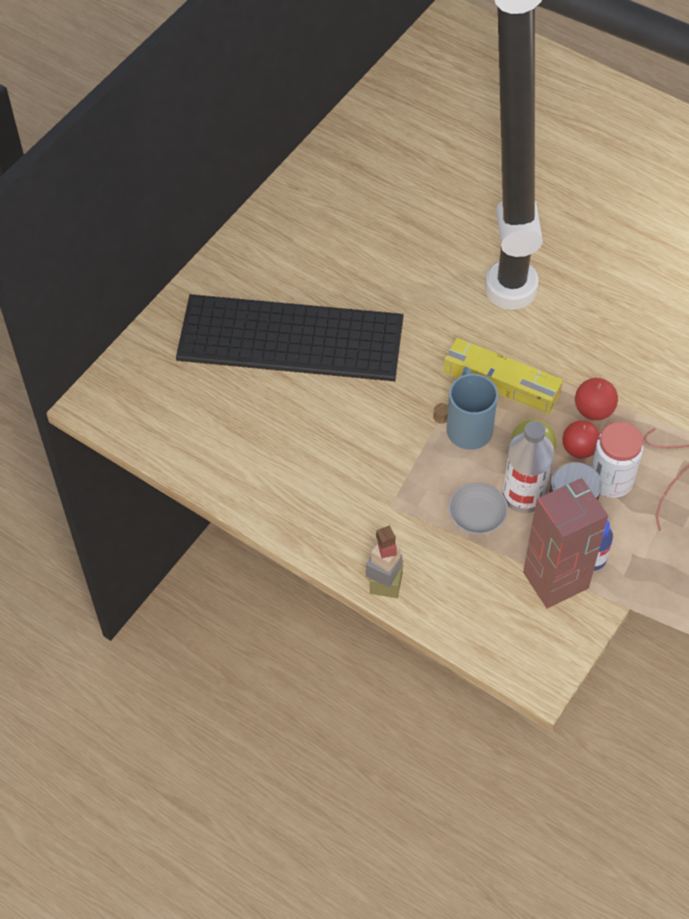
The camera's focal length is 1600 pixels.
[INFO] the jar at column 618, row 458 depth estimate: 2.36m
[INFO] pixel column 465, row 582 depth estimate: 2.38m
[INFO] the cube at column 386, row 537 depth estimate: 2.24m
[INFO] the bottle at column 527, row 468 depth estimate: 2.33m
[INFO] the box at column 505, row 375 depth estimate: 2.53m
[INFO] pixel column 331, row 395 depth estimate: 2.56m
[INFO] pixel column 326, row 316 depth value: 2.62m
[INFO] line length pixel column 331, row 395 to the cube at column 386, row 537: 0.39m
